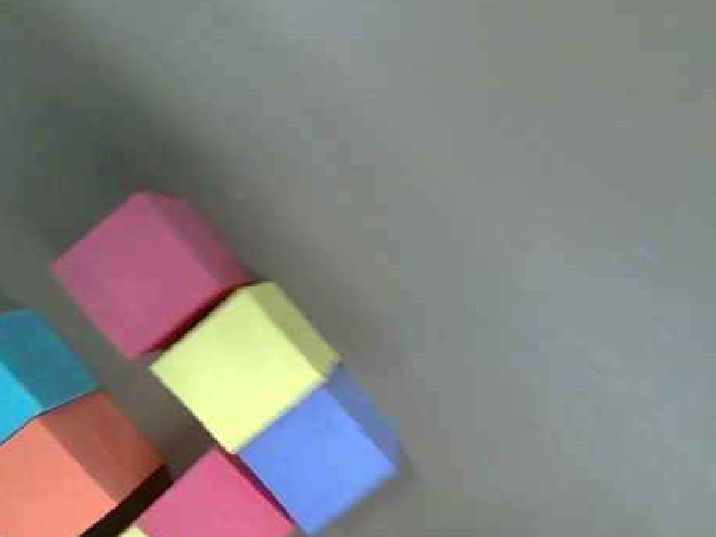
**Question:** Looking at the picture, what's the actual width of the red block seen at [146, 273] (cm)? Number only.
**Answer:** 7.7

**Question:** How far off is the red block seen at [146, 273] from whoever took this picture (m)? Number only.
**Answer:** 0.293

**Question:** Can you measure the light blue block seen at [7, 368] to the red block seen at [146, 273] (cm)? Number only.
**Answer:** 8.6

